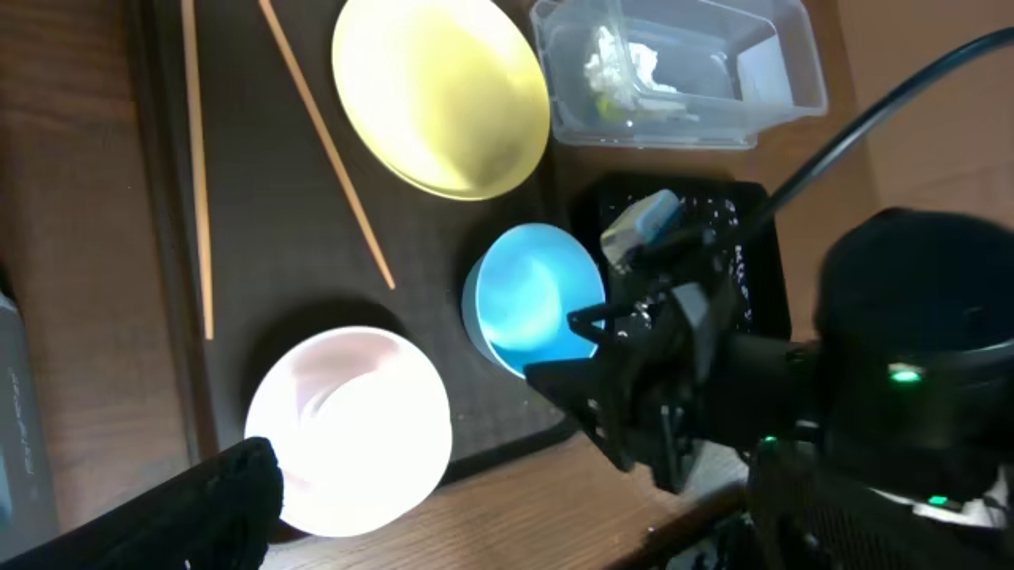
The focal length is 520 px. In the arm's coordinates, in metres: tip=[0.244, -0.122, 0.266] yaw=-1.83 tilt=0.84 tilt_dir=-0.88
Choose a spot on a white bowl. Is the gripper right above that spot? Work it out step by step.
White bowl: at (350, 410)
Spot straight below the gripper: (278, 409)
Gap right in the picture ≈ 0.048 m
Gap up in the picture ≈ -0.002 m
Picture right, in the arm's axes = (cos(yaw), sin(yaw)) = (cos(-1.83), sin(-1.83)) = (-0.256, -0.967)
Picture up, in the arm's axes = (-sin(yaw), cos(yaw)) = (0.967, -0.256)
Move = gap right × picture right + gap up × picture up = 0.048 × (-0.256, -0.967) + (-0.002) × (0.967, -0.256) = (-0.014, -0.046) m
Target = tip + move = (0.244, -0.122) + (-0.014, -0.046) = (0.230, -0.168) m
Length of the move = √((-0.014)² + (-0.046)²) = 0.048 m
Lined up (within 0.02 m)? 0.048 ≥ 0.02, so no
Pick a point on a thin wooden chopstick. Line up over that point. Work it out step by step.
Thin wooden chopstick: at (360, 214)
Spot straight below the gripper: (278, 409)
Gap right in the picture ≈ 0.045 m
Gap up in the picture ≈ 0.133 m
Picture right, in the arm's axes = (cos(yaw), sin(yaw)) = (cos(-1.83), sin(-1.83)) = (-0.256, -0.967)
Picture up, in the arm's axes = (-sin(yaw), cos(yaw)) = (0.967, -0.256)
Move = gap right × picture right + gap up × picture up = 0.045 × (-0.256, -0.967) + 0.133 × (0.967, -0.256) = (0.117, -0.078) m
Target = tip + move = (0.244, -0.122) + (0.117, -0.078) = (0.361, -0.200) m
Length of the move = √(0.117² + (-0.078)²) = 0.141 m
Lined up before moving (within 0.02 m)? 0.141 ≥ 0.02, so no
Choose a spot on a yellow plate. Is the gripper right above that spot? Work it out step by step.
Yellow plate: at (438, 73)
Spot straight below the gripper: (278, 409)
Gap right in the picture ≈ 0.098 m
Gap up in the picture ≈ 0.262 m
Picture right, in the arm's axes = (cos(yaw), sin(yaw)) = (cos(-1.83), sin(-1.83)) = (-0.256, -0.967)
Picture up, in the arm's axes = (-sin(yaw), cos(yaw)) = (0.967, -0.256)
Move = gap right × picture right + gap up × picture up = 0.098 × (-0.256, -0.967) + 0.262 × (0.967, -0.256) = (0.228, -0.162) m
Target = tip + move = (0.244, -0.122) + (0.228, -0.162) = (0.472, -0.284) m
Length of the move = √(0.228² + (-0.162)²) = 0.280 m
Lined up (within 0.02 m)? 0.280 ≥ 0.02, so no
